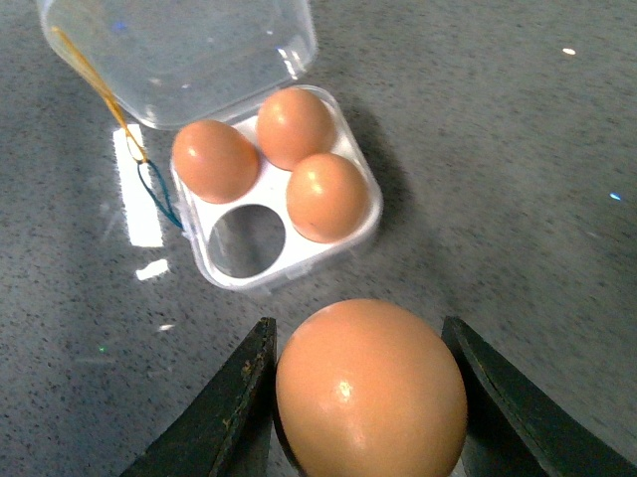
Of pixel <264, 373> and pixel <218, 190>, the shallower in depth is pixel <264, 373>.
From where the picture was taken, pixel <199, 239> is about 21 centimeters away.
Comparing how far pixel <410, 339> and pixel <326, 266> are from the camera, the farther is pixel <326, 266>.
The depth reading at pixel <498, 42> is 26 centimeters.
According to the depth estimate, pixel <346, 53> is 28 centimeters from the camera.
